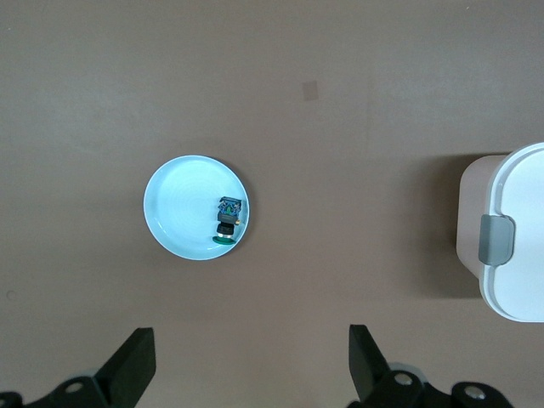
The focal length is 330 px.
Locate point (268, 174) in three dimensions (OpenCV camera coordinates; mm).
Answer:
(-11, -56, 565)

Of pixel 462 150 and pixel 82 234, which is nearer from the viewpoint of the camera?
pixel 462 150

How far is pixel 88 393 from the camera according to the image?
0.100 m

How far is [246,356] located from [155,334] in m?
0.184

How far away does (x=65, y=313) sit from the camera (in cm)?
64.3

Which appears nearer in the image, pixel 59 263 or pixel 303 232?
pixel 303 232

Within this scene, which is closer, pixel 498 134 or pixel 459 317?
pixel 498 134

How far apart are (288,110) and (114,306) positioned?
49.2 centimetres

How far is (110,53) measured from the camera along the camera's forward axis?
1.773 ft

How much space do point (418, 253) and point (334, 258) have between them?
0.147 meters

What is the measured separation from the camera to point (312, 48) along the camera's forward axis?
1.708 feet

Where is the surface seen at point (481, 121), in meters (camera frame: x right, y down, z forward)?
(0.334, -0.140, 0.527)

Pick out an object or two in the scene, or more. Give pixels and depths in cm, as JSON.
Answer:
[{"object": "box", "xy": [518, 246], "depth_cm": 41.1}]

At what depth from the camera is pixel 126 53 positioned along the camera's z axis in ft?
1.768

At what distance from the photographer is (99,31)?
0.535 metres

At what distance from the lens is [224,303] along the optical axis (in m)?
0.618

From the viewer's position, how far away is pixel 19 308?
0.647m

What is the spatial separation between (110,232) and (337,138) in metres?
0.441
